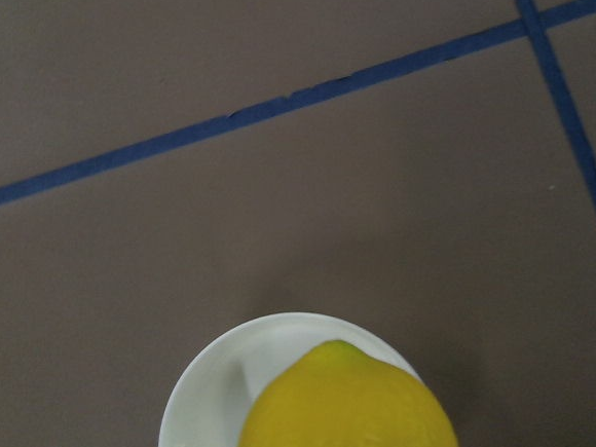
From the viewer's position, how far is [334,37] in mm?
249

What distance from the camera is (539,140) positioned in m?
0.236

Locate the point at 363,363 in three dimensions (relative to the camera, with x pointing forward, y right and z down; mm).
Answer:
(169, 23, 50)

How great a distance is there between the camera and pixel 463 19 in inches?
9.56

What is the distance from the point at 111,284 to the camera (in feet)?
0.843

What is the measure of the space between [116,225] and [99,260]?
0.021 meters

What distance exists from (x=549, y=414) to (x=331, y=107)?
0.186 m

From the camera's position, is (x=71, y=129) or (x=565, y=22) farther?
(x=71, y=129)

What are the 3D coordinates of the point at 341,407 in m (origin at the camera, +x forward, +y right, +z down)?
(0.148, 0.014, 0.057)

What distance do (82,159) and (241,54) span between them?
0.103 meters

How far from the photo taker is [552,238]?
0.233 m

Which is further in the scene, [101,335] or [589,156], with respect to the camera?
[101,335]

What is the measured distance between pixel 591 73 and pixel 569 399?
0.531 feet

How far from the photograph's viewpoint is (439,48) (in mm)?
243

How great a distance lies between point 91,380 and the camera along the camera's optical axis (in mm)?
256

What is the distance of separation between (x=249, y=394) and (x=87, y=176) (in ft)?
0.472

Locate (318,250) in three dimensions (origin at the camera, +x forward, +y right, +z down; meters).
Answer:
(0.246, 0.010, 0.014)

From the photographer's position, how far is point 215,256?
0.251 metres

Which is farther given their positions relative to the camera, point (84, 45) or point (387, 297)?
point (84, 45)

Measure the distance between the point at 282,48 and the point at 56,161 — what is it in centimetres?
13.7

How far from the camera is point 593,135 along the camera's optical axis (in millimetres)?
235
